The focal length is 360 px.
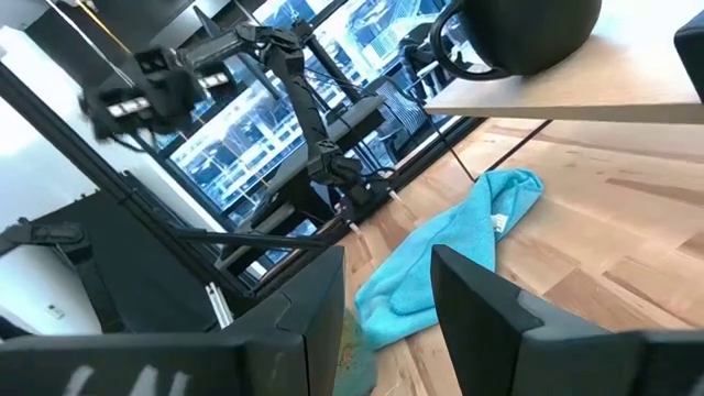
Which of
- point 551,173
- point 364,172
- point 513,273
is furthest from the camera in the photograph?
point 364,172

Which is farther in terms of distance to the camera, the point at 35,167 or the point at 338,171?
the point at 35,167

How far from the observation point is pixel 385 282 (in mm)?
479

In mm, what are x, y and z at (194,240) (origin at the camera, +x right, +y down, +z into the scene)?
(-349, 89, 754)

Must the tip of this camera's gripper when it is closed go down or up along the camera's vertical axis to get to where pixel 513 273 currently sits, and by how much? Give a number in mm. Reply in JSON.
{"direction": "down", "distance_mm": 58}

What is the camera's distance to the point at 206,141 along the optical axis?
137.71 inches

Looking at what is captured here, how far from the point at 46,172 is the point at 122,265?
3.724 feet

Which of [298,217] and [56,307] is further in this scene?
[56,307]

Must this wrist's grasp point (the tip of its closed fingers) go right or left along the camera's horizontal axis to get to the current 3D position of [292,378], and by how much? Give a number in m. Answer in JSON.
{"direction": "left", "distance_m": 0.019}

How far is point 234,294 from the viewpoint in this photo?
80.6 cm

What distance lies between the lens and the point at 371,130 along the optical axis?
3.705ft

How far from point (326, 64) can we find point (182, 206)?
268.3 centimetres

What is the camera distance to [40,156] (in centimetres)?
312.0

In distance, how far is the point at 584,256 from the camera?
1.048ft

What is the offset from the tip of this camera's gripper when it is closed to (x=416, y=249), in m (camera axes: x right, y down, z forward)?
(0.069, 0.051, 0.380)

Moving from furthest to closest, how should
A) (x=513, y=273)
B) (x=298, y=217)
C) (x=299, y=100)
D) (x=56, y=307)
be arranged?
(x=56, y=307)
(x=298, y=217)
(x=299, y=100)
(x=513, y=273)

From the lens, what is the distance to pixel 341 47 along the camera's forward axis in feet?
11.60

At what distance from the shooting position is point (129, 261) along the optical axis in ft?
9.61

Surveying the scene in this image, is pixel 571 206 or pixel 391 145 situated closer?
pixel 571 206

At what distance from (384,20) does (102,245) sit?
3.24 metres

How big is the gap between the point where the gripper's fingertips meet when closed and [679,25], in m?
0.24

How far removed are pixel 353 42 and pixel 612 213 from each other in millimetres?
3582

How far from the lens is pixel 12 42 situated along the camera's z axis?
309.5 centimetres

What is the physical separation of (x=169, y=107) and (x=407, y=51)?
3.34 m

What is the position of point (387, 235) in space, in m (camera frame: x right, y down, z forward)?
(0.053, 0.068, 0.642)

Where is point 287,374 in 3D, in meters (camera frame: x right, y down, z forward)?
(-0.009, 0.022, 0.045)

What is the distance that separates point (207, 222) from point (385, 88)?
2.25 m
